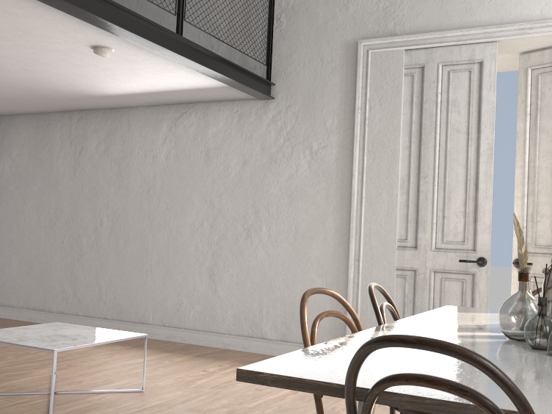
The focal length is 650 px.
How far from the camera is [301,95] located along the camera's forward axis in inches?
244

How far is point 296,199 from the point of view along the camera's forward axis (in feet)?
20.1

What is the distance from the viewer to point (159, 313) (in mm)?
6779

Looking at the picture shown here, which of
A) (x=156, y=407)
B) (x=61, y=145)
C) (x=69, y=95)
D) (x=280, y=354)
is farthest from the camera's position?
(x=61, y=145)

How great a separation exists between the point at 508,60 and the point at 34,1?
411cm

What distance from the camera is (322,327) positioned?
5934mm

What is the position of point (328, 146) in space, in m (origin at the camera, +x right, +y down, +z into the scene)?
(0.49, -0.56, 6.03)

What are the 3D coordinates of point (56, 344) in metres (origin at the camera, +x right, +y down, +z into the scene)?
(-1.32, 0.83, 3.92)

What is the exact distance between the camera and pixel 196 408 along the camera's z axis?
13.4ft

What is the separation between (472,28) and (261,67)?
79.7 inches

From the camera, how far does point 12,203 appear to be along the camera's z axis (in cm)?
789

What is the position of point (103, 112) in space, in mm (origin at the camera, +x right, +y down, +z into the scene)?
(-1929, -1057, 7313)

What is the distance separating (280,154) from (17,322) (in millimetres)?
3741

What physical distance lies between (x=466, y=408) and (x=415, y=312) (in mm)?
4397

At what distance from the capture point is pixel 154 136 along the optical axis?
6.97m

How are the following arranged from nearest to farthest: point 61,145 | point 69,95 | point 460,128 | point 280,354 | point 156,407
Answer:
point 156,407 < point 460,128 < point 280,354 < point 69,95 < point 61,145

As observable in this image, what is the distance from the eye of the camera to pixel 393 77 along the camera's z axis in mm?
5784

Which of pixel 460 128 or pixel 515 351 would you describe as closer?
pixel 515 351

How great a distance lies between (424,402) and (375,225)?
450cm

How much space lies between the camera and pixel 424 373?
157 cm

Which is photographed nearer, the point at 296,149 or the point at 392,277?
the point at 392,277

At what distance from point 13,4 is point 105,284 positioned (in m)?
3.77
